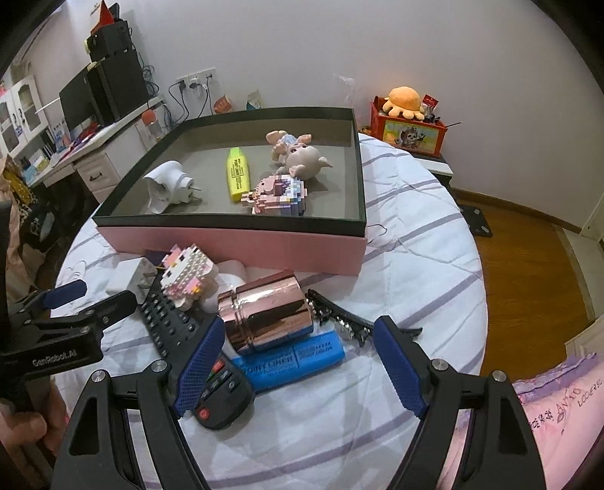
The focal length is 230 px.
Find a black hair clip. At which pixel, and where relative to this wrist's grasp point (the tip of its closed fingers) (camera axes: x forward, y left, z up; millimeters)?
(351, 320), offset (22, -36, -6)

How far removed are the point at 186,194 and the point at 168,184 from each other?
2.5 centimetres

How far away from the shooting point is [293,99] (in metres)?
0.951

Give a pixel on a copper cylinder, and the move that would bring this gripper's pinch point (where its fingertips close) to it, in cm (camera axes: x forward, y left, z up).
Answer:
(269, 316), offset (0.0, 1.7, 0.3)

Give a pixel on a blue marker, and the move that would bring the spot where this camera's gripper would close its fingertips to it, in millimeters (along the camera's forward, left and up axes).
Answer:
(294, 362), offset (6, 3, -28)

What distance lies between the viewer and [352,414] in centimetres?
12.1

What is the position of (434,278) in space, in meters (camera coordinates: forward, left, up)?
(0.173, -0.116, -0.017)

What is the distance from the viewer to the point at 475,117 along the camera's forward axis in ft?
2.593

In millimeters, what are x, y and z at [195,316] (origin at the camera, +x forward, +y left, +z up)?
(159, 76, -43)

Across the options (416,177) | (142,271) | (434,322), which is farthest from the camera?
(416,177)

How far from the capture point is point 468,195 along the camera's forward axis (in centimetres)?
120.3

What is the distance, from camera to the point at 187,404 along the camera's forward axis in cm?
6.4

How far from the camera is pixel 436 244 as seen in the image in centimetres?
19.3

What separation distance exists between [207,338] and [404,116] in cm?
101.3

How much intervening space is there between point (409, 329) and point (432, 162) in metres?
0.963

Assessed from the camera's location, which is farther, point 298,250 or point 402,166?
point 402,166

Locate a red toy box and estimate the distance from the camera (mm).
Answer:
[407, 130], 789 mm

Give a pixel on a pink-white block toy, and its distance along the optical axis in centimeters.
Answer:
[187, 275], 14.8 centimeters

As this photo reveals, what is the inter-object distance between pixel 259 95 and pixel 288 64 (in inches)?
8.62

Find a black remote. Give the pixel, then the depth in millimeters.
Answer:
(196, 339), 87 millimeters

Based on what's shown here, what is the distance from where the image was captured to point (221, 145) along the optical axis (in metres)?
0.332

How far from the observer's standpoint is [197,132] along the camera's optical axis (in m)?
0.322

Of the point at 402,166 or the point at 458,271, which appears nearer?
the point at 458,271
